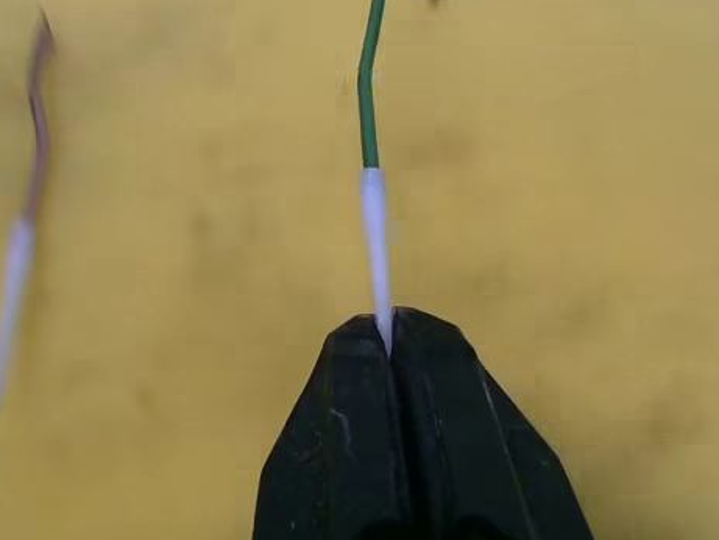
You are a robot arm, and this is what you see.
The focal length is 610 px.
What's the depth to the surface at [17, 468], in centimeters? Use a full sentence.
The surface at [17, 468] lies at roughly 11.3 centimeters from the camera.
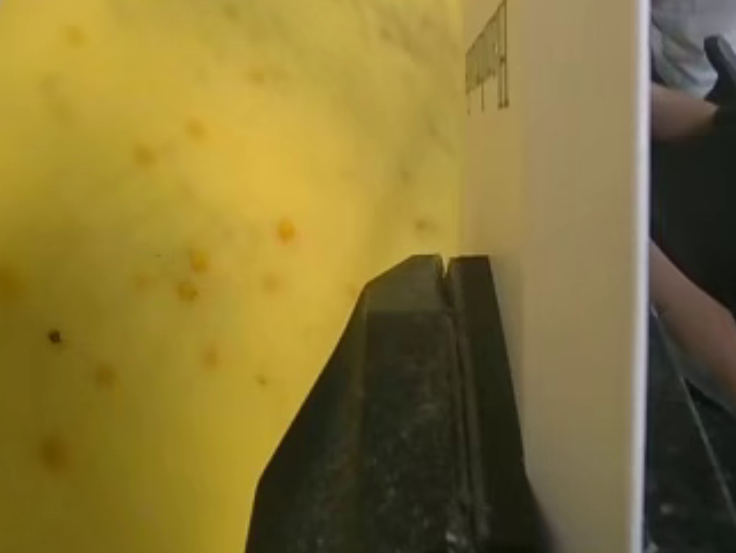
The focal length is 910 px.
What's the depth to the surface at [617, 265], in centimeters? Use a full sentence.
The surface at [617, 265] lies at roughly 5.6 centimeters from the camera.
